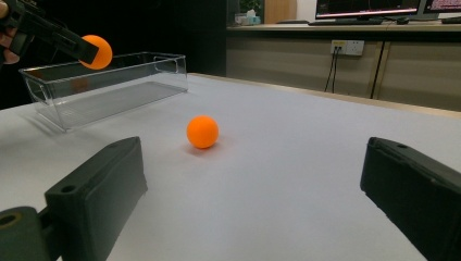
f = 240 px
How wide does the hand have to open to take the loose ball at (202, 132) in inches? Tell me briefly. Best guess: 1.5 inches.
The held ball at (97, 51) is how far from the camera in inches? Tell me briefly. That's 10.5 inches.
